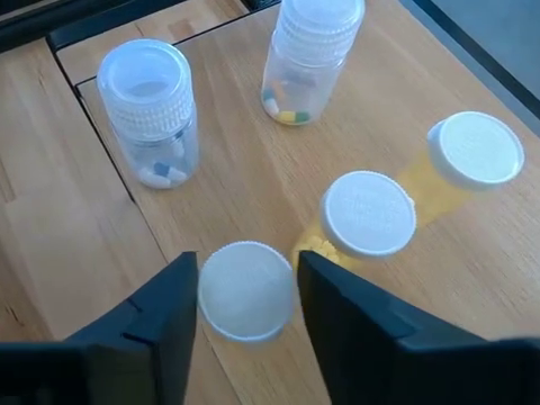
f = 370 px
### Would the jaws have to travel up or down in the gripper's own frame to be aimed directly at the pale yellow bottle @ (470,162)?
Up

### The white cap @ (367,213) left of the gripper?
No

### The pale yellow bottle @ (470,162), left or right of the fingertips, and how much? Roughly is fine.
3 inches right

